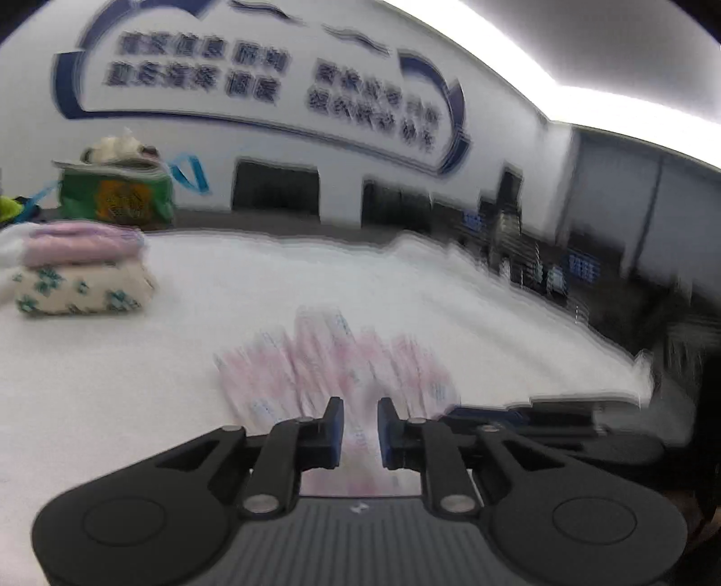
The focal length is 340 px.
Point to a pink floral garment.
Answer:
[325,365]

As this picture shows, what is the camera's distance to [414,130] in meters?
2.802

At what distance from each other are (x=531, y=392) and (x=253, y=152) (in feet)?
8.482

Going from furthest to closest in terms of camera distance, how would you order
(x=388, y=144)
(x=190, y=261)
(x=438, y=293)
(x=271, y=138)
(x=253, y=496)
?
(x=388, y=144) > (x=271, y=138) > (x=438, y=293) > (x=190, y=261) > (x=253, y=496)

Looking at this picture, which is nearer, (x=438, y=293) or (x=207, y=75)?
(x=438, y=293)

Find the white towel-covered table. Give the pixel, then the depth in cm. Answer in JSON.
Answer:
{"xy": [112, 405], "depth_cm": 18.7}

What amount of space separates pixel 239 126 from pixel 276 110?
32.4cm

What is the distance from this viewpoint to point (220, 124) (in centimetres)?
201.0

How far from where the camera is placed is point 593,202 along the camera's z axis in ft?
10.855

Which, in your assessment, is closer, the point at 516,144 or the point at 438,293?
the point at 438,293

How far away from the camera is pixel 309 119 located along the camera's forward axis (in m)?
2.325

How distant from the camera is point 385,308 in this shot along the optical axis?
1.601 ft

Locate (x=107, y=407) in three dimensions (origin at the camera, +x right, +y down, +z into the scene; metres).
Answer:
(-0.180, 0.059, 0.184)

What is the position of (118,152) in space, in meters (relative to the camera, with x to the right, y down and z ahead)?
(-1.244, -0.894, 1.217)

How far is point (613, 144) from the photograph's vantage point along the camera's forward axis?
2.865 m

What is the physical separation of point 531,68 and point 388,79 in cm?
181.6

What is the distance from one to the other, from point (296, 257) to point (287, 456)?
1.846 feet

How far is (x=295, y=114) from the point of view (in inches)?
88.57

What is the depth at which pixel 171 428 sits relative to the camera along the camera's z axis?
19.2 centimetres
